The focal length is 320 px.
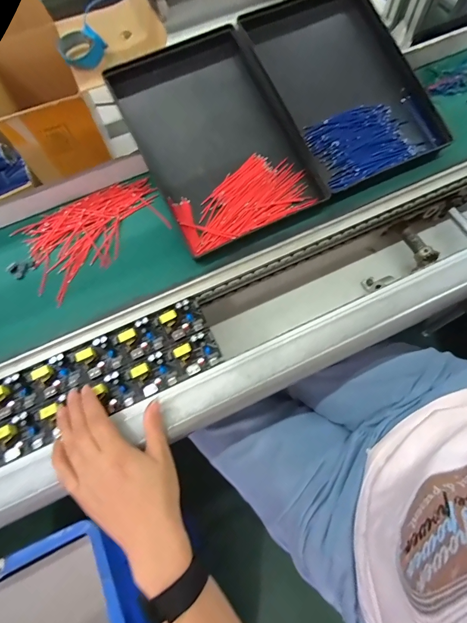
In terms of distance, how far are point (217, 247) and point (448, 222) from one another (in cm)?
40.0

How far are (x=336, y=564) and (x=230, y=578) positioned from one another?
717 millimetres

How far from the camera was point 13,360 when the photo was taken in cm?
37.5

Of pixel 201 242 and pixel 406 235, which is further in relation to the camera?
pixel 406 235

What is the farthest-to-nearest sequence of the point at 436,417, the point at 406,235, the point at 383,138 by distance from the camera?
1. the point at 406,235
2. the point at 383,138
3. the point at 436,417

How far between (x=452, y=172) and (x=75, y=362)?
1.836 ft

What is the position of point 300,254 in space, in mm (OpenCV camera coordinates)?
(91, -76, 429)

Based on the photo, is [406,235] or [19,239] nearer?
[19,239]

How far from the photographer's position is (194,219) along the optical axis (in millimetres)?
409

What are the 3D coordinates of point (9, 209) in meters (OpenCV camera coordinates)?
(-0.296, -0.135, 0.423)

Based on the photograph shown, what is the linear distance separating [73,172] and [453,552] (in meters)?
0.631

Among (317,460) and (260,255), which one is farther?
(317,460)

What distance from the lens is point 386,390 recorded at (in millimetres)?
461

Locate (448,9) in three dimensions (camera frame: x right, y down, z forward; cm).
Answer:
(56.7, -79.7, 84.5)

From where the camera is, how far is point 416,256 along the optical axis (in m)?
0.492

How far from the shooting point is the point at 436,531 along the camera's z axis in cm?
24.0

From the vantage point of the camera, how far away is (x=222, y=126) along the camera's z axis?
1.436 feet

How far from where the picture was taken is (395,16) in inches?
27.77

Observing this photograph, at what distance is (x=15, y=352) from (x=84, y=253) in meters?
0.144

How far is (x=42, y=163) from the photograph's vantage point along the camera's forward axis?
48.8 centimetres

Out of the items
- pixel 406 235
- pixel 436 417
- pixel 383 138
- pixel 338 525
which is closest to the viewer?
pixel 436 417

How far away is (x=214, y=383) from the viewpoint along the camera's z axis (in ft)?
1.158

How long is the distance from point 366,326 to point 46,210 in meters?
0.445
